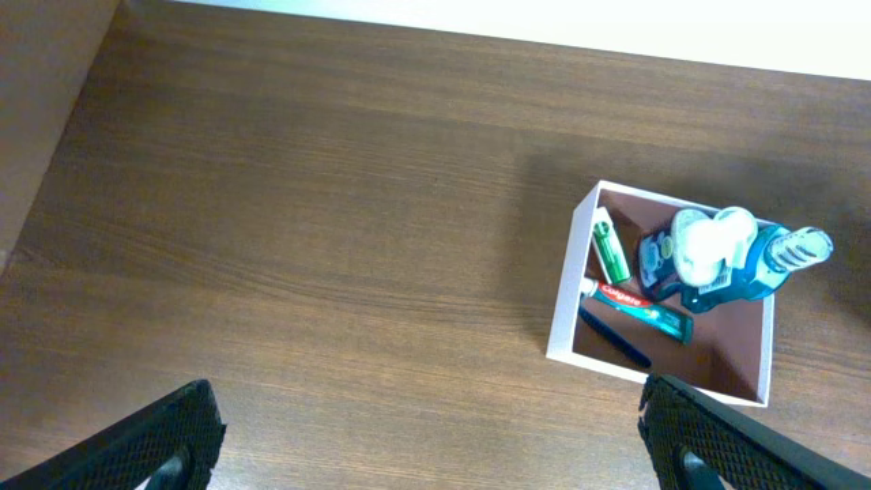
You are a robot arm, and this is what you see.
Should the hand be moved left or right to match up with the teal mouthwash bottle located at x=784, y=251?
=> I'm going with right.
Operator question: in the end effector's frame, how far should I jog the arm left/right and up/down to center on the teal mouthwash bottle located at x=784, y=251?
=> It's 299 mm right and 98 mm down in the gripper's frame.
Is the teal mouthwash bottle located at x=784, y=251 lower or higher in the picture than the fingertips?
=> The teal mouthwash bottle located at x=784, y=251 is higher in the picture.
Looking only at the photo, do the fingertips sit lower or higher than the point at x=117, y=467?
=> In the photo, the fingertips appear higher than the point at x=117, y=467.
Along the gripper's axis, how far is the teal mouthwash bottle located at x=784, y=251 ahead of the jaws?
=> 268 mm forward.
